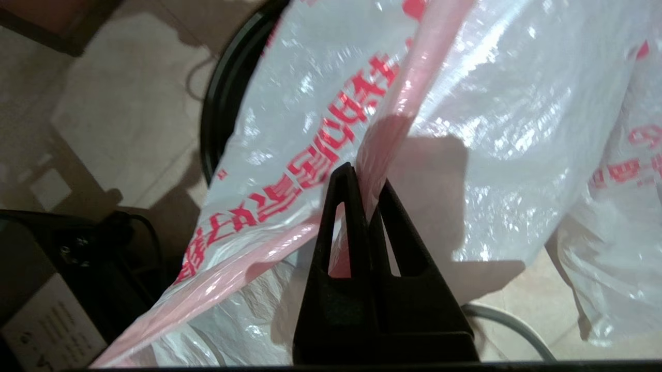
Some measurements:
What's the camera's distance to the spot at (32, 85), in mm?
approximately 663 millimetres
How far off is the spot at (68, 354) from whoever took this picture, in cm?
approximately 31.8 centimetres
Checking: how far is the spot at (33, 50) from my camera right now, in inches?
approximately 26.1 inches
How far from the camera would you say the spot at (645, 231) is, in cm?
approximately 32.6 centimetres
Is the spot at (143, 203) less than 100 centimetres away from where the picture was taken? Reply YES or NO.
YES
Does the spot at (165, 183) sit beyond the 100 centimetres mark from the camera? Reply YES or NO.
NO
